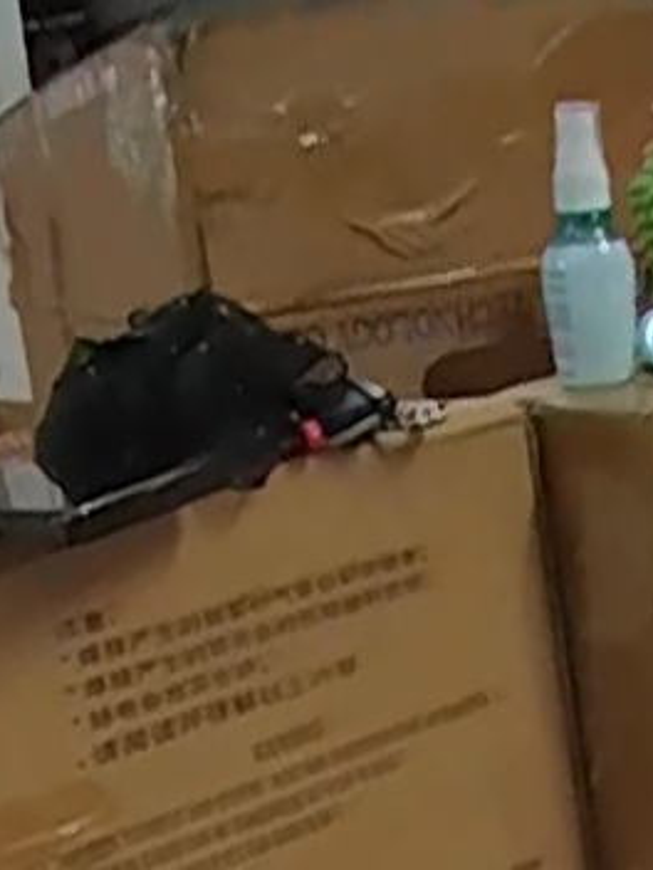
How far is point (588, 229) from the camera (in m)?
0.673
